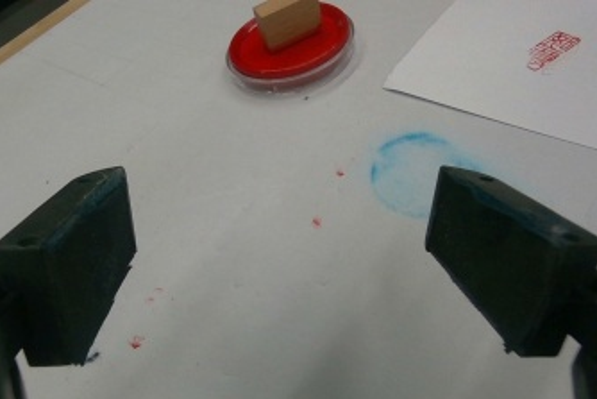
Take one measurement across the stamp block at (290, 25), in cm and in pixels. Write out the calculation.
Physical span ≈ 3.4 cm
Opposite edges: (258, 25), (317, 25)
Apparent span = 317 - 258 = 59 px
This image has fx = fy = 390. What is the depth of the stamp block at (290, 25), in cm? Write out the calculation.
Depth = focal length * physical span / apparent span = 390 * 3.4 / 59 = 22.5 cm
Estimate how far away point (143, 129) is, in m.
0.248
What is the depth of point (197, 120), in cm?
23.9
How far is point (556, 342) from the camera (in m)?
0.073
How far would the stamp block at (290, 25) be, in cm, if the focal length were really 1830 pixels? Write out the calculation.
Depth = focal length * physical span / apparent span = 1830 * 3.4 / 59 = 105.5 cm
